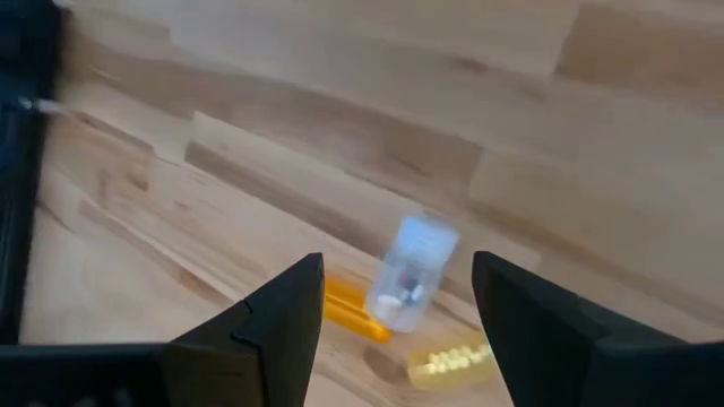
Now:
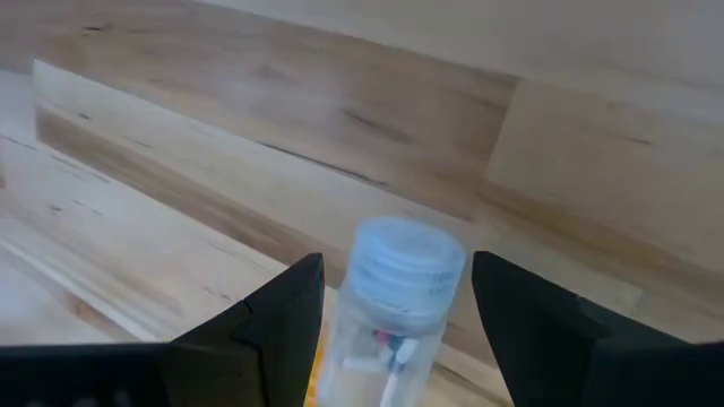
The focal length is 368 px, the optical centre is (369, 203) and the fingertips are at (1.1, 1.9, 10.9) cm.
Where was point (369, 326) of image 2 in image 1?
[397, 278]
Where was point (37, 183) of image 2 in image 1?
[172, 188]
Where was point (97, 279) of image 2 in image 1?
[205, 255]
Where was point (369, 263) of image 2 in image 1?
[402, 241]
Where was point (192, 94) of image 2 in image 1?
[301, 139]
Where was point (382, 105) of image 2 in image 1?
[413, 154]
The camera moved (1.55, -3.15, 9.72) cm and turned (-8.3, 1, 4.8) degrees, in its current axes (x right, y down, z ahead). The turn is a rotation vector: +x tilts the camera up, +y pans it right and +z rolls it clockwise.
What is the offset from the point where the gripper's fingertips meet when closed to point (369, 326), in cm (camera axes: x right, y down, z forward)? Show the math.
Same point in image 1: (397, 278)
Lens distortion: small
Corrected for the turn = (397, 278) rotated by (8.3, -1, -4.8) degrees = (394, 221)
Parallax in y = 221 - 326 = -105 px
Pixels from centre = 221 - 203 = 18 px
Depth = (focal length * move down - pixels from centre * move ahead) / parallax = (368 * (-3.15) - 18 * 9.72) / (-105) = (-1159.2 - 174.96) / (-105) = -1334.16 / (-105) = 12.7 cm
Right of the camera = (x - centre x) * depth / focal length = (369 - 369) * 12.7 / 368 = 0.0 cm
Down from the camera = (y - centre y) * depth / focal length = (326 - 203) * 12.7 / 368 = 4.2 cm
Offset = (right, down, depth) - fingertips = (0.0, 4.2, 12.7) - (1.1, 1.9, 10.9) = (-1.1, 2.3, 1.8) cm
Between the fingers? no
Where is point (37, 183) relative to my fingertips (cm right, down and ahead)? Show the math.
Same point in image 1: (172, 188)
Lens distortion: small
Corrected for the turn = (172, 188) rotated by (8.3, -1, -4.8) degrees = (158, 151)
Parallax in x = 158 - 37 = 121 px
Pixels from centre = 158 - 369 = -211 px
Depth = (focal length * move right - pixels from centre * move ahead) / parallax = (368 * 1.55 - (-211) * 9.72) / 121 = (570.4 - (-2050.92)) / 121 = 2621.32 / 121 = 21.7 cm
Right of the camera ~ -19.8 cm
Down from the camera ~ -1.2 cm
Offset = (right, down, depth) - fingertips = (-19.8, -1.2, 21.7) - (1.1, 1.9, 10.9) = (-20.9, -3.1, 10.8) cm
Between the fingers? no
